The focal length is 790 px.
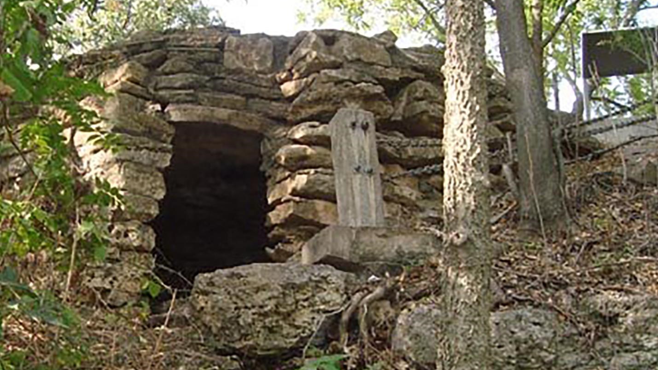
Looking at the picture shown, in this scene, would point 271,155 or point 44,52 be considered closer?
point 44,52

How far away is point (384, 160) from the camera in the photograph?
705cm

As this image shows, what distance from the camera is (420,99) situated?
7300 mm

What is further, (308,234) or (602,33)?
(602,33)

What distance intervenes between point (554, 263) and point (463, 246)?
5.65ft

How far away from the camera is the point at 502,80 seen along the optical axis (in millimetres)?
8605

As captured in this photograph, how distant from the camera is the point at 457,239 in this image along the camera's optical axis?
3.82 meters

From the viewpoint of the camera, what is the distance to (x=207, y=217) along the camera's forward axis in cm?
978

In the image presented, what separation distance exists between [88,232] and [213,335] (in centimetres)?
124

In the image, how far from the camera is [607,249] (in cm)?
549

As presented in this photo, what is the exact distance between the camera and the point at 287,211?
6.65 m

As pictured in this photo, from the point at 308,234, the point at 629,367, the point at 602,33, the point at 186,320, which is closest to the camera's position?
the point at 629,367

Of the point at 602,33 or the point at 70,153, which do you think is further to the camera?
the point at 602,33

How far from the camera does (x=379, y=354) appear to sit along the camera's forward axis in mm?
4431

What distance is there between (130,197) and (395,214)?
2.23 meters

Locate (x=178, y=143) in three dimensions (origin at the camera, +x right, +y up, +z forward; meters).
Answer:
(-1.49, 0.41, 7.80)

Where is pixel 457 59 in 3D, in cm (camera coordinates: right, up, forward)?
(66, 65, 410)

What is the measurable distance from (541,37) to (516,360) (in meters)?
4.90

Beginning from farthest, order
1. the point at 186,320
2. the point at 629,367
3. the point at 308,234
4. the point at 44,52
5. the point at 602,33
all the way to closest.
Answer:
1. the point at 602,33
2. the point at 308,234
3. the point at 186,320
4. the point at 629,367
5. the point at 44,52

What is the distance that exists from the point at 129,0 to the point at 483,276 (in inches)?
428

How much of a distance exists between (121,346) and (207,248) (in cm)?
615

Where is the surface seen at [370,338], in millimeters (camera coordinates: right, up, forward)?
(242, -891, 4560)

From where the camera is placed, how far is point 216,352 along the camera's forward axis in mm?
4641
